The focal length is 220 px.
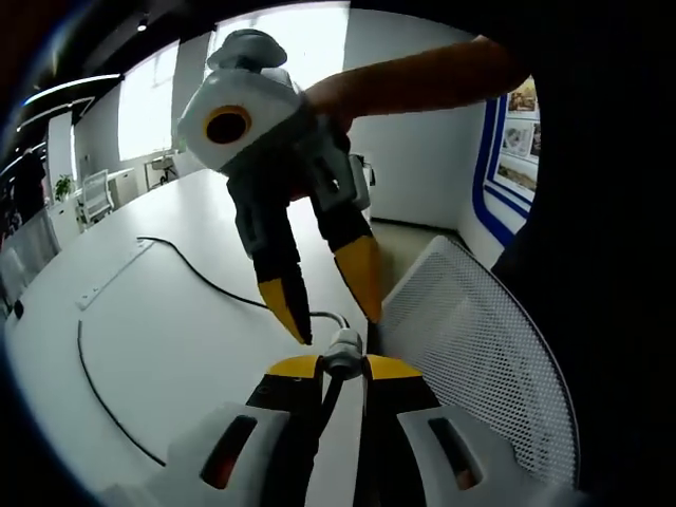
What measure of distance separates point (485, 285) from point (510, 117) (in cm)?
200.4

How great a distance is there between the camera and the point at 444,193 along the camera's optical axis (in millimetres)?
2205

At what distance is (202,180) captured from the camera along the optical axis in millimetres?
1031

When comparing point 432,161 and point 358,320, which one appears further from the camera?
point 432,161

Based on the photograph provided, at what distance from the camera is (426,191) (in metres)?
2.25

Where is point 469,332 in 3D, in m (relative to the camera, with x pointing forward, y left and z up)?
(0.185, -0.126, -0.075)

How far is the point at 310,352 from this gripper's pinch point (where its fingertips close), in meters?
0.18

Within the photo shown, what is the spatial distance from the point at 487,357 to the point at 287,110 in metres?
0.24

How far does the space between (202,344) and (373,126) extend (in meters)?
2.29

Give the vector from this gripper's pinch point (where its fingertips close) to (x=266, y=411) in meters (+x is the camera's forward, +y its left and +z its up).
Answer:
(-0.061, 0.027, 0.010)

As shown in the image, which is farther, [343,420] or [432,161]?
[432,161]

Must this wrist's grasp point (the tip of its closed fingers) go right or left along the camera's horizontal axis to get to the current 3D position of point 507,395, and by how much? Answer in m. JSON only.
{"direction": "right", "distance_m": 0.131}

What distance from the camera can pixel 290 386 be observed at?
7.4 cm

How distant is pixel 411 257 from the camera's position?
2047 millimetres

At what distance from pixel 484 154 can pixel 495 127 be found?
0.32 meters

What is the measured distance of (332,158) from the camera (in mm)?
123

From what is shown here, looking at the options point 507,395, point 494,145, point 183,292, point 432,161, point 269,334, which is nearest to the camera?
point 507,395

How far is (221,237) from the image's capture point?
19.80 inches

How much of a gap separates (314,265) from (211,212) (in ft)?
1.45

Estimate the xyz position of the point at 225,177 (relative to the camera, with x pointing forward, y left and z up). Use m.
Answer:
(1.043, 0.632, 0.421)

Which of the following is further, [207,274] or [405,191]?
[405,191]

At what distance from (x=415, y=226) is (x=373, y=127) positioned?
4.215ft

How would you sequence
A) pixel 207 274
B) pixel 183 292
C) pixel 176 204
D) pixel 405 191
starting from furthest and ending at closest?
pixel 405 191
pixel 176 204
pixel 207 274
pixel 183 292

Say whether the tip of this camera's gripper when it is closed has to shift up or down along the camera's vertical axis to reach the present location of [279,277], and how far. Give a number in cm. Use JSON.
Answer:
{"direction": "up", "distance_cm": 4.5}

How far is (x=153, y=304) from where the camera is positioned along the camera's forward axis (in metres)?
0.29

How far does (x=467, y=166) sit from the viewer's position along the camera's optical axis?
1967 millimetres

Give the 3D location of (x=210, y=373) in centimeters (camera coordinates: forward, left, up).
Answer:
(21.8, 16.6, -14.9)
